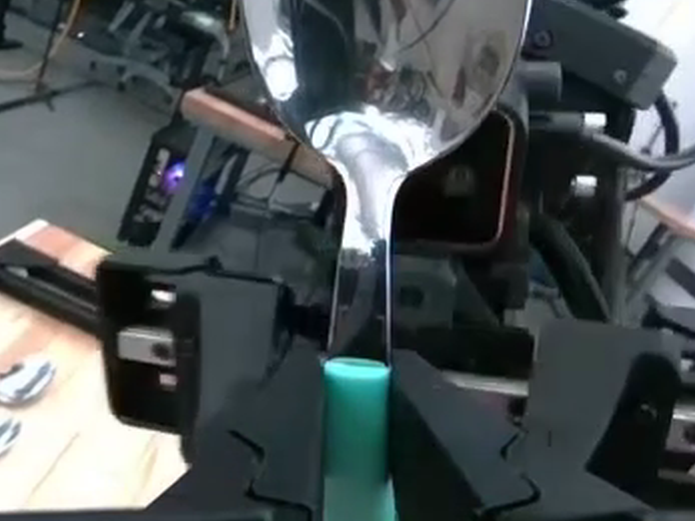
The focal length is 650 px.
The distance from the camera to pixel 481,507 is 0.06m.
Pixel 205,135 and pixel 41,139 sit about 1.72m from each other.
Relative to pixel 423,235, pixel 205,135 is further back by 1.82m.
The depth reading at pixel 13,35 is 4.49m.
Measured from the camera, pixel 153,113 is 4.63m away.
